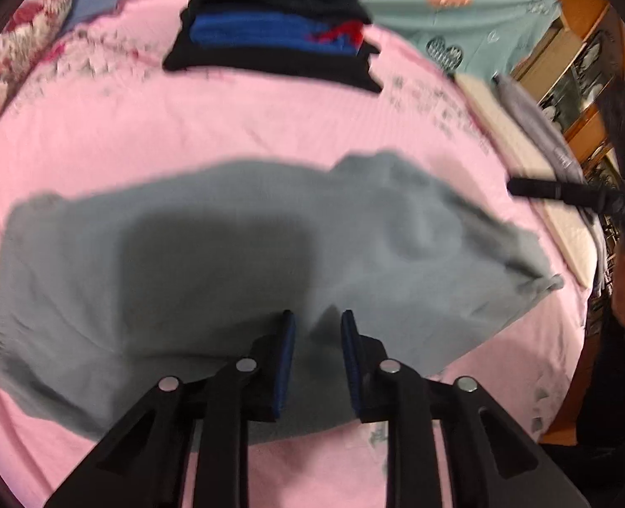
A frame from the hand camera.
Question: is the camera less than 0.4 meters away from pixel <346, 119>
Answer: Yes.

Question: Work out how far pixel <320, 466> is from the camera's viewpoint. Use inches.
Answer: Around 4 inches.

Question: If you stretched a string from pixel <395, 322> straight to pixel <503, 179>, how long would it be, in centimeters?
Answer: 47 centimeters or so.

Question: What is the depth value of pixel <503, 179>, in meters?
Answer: About 0.41 meters.

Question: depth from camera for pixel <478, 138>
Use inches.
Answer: Looks like 18 inches.

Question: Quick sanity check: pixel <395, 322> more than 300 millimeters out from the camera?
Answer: No.

